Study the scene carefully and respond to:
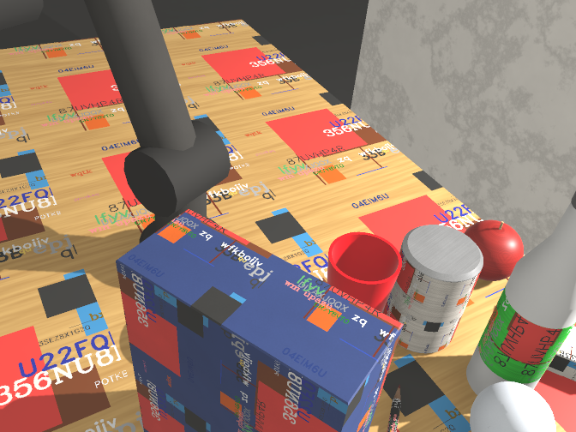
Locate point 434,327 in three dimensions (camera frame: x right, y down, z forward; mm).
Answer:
(136, 103, 520)

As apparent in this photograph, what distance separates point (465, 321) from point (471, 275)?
12.0cm

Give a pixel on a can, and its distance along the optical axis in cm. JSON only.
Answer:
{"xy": [433, 286], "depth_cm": 48.8}

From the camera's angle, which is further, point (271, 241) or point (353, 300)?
point (271, 241)

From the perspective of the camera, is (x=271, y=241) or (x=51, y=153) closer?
(x=271, y=241)

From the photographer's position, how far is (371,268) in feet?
1.750

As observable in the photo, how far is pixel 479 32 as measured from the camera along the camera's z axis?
1062 mm

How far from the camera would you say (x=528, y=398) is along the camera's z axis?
443 mm

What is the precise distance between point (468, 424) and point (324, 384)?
0.942 ft

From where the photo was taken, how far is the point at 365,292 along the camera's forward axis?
47.7cm

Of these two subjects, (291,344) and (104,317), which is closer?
(291,344)

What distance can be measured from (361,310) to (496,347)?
23.0 cm

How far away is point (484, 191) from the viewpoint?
116.1 cm

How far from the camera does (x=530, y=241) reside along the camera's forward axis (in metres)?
1.091

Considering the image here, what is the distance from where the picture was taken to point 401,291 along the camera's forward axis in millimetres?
518

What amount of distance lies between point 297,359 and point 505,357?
0.270m

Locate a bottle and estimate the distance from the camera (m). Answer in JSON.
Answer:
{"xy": [545, 292], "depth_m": 0.422}

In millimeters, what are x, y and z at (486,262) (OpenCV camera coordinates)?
(213, 50, 598)

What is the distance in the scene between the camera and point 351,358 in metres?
0.282
